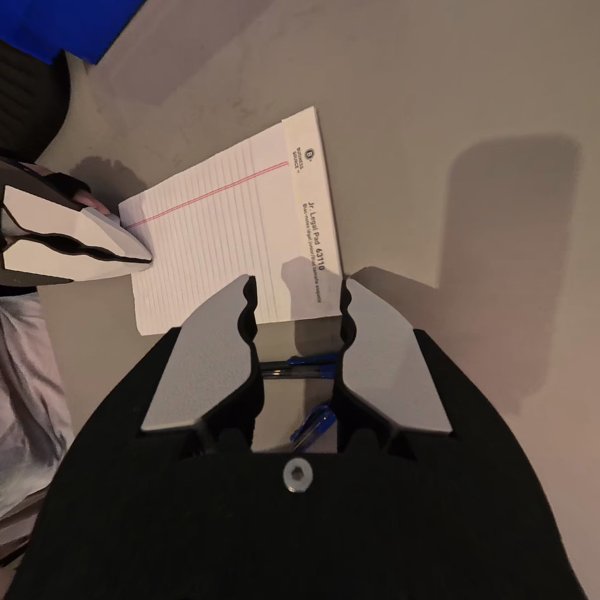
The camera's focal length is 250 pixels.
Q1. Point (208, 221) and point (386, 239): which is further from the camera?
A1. point (208, 221)

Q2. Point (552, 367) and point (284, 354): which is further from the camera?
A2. point (284, 354)

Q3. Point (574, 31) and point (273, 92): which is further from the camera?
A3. point (273, 92)

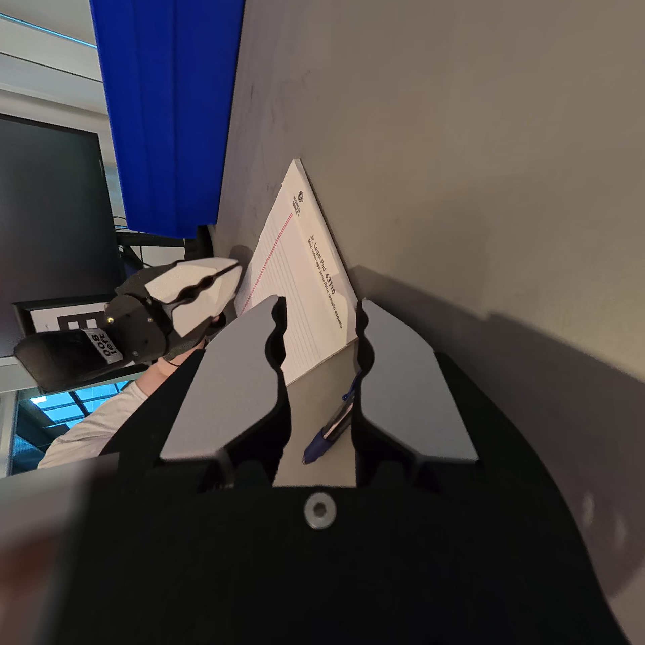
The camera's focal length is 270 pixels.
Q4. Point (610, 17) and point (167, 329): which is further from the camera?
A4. point (167, 329)

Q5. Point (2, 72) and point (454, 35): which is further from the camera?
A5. point (2, 72)

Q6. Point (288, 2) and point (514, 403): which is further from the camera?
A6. point (288, 2)

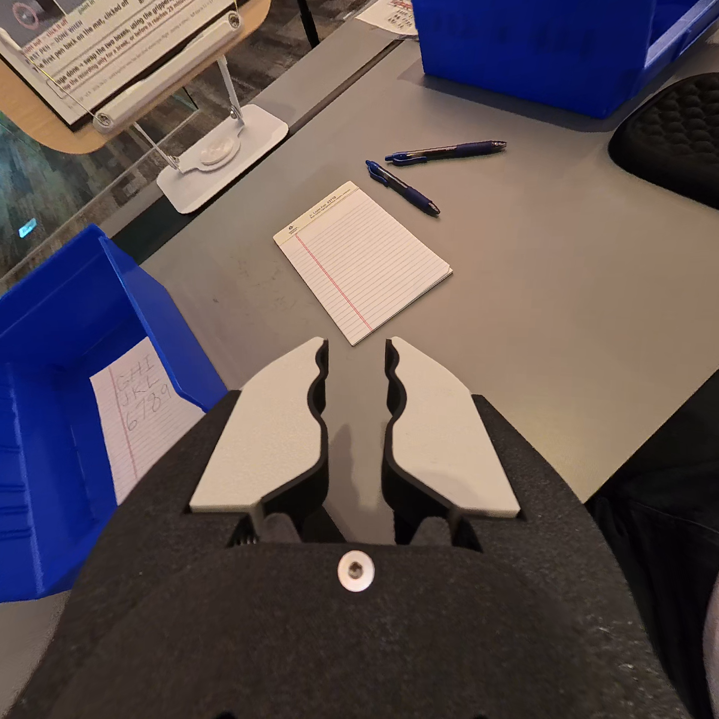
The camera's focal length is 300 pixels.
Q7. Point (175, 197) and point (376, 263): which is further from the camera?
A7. point (175, 197)

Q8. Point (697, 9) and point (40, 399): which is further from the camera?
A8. point (40, 399)

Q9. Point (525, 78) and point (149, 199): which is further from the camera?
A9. point (149, 199)

